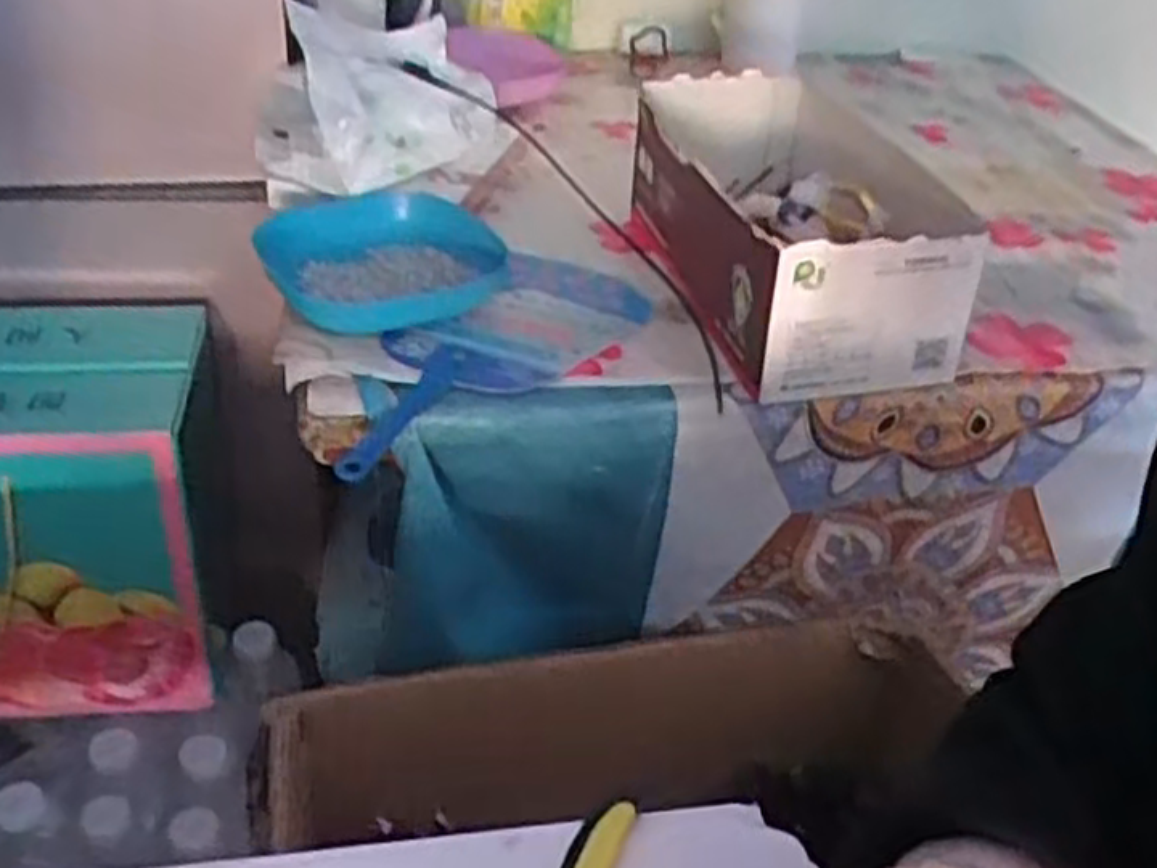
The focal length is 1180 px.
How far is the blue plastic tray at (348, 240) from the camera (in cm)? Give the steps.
Endpoints: (269, 279), (502, 240)
Physical size ~ 14.4 cm
Apparent size = sqrt((502 - 269)**2 + (279 - 240)**2) = 236 px
Depth = focal length * physical size / apparent size = 1180 * 14.4 / 236 = 72.0 cm
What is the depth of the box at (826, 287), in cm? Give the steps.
Endpoints: (643, 221), (982, 221)
Physical size ~ 21.4 cm
Apparent size = 982 - 643 = 339 px
Depth = focal length * physical size / apparent size = 1180 * 21.4 / 339 = 74.5 cm
